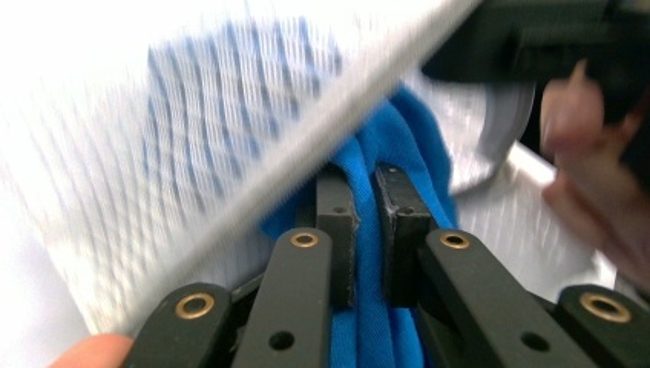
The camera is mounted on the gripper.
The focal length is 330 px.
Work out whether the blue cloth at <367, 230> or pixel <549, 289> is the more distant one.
Of the blue cloth at <367, 230> and pixel <549, 289>, the one with the larger depth is pixel <549, 289>.
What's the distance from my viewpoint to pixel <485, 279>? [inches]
The distance between the camera and pixel <485, 279> comes out to 2.4 in.
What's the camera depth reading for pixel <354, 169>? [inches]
The image puts pixel <354, 169> at a depth of 3.8 in.
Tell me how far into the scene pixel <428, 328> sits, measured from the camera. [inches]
The camera depth at pixel <428, 328> is 2.7 in.
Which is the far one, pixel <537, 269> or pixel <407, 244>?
Of pixel <537, 269> and pixel <407, 244>, the camera is farther from pixel <537, 269>.
